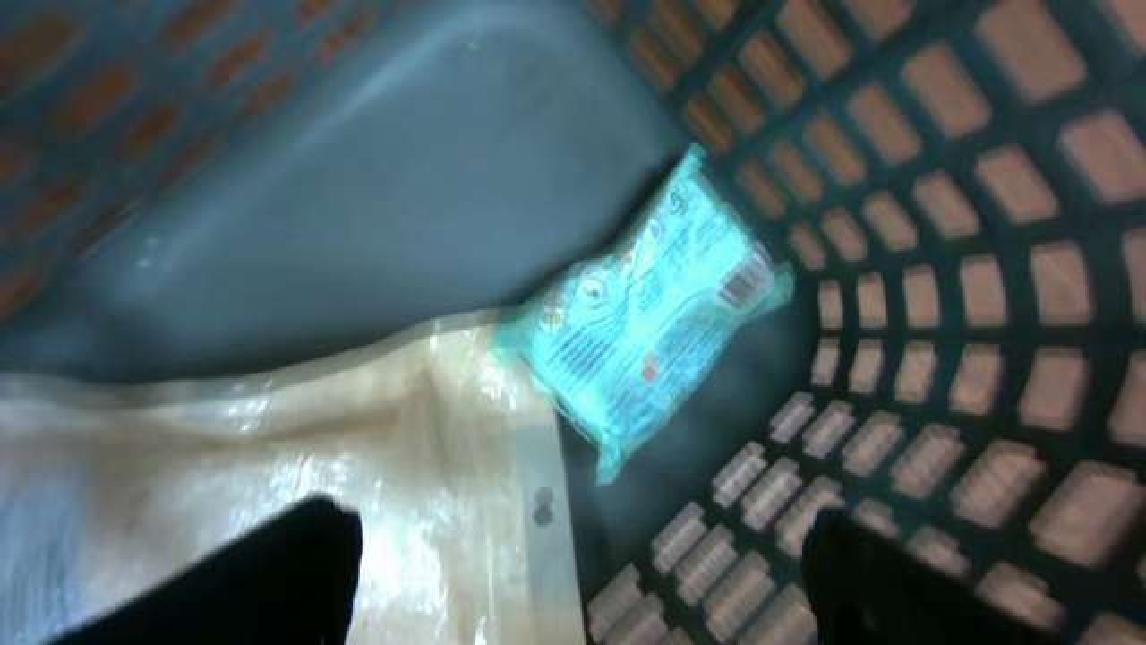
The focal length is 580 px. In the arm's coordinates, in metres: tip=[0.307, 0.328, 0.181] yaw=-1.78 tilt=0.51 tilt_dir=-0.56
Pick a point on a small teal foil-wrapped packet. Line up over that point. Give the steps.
Small teal foil-wrapped packet: at (652, 307)
Spot straight below the gripper: (505, 415)
Offset right in the image: about 0.056 m
Offset up in the image: about 0.044 m
Image right, in the arm's axes = (cos(yaw), sin(yaw)) = (cos(-1.78), sin(-1.78)) = (-0.208, -0.978)
Image up, in the arm's axes = (-sin(yaw), cos(yaw)) = (0.978, -0.208)
Move = offset right * image right + offset up * image up = 0.056 * (-0.208, -0.978) + 0.044 * (0.978, -0.208) = (0.031, -0.064) m
New position = tip + move = (0.307, 0.328) + (0.031, -0.064) = (0.338, 0.264) m
Length of the move = sqrt(0.031^2 + (-0.064)^2) = 0.071 m
Lined up before moving (within 0.02 m)? 0.071 >= 0.02, so no
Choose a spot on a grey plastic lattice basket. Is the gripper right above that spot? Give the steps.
Grey plastic lattice basket: at (932, 214)
Spot straight below the gripper: (505, 415)
Offset right in the image: about 0.129 m
Offset up in the image: about 0.071 m
Image right, in the arm's axes = (cos(yaw), sin(yaw)) = (cos(-1.78), sin(-1.78)) = (-0.208, -0.978)
Image up, in the arm's axes = (-sin(yaw), cos(yaw)) = (0.978, -0.208)
Move = offset right * image right + offset up * image up = 0.129 * (-0.208, -0.978) + 0.071 * (0.978, -0.208) = (0.043, -0.141) m
New position = tip + move = (0.307, 0.328) + (0.043, -0.141) = (0.350, 0.187) m
Length of the move = sqrt(0.043^2 + (-0.141)^2) = 0.147 m
Lined up (within 0.02 m)? 0.147 >= 0.02, so no
